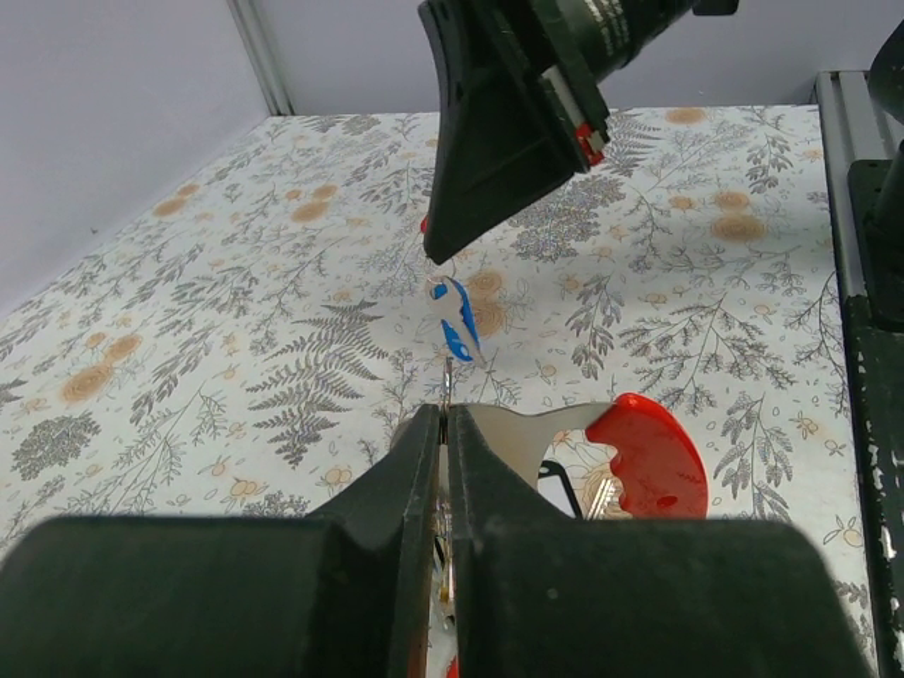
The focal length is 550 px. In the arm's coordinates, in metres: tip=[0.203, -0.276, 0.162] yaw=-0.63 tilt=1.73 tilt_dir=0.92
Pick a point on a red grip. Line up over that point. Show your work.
Red grip: at (657, 465)
Spot straight below the gripper: (502, 637)
Error right in the image ≈ 0.060 m
Error up in the image ≈ 0.001 m
Image right, in the arm's axes = (cos(yaw), sin(yaw)) = (cos(-0.63), sin(-0.63)) = (0.808, -0.589)
Image up, in the arm's axes = (-sin(yaw), cos(yaw)) = (0.589, 0.808)
Move = error right × image right + error up × image up = 0.060 × (0.808, -0.589) + 0.001 × (0.589, 0.808) = (0.049, -0.035) m
Goal = tip + move = (0.203, -0.276) + (0.049, -0.035) = (0.252, -0.311) m
Length of the move = √(0.049² + (-0.035)²) = 0.060 m
Lined up before moving (within 0.02 m)? 0.060 ≥ 0.02, so no
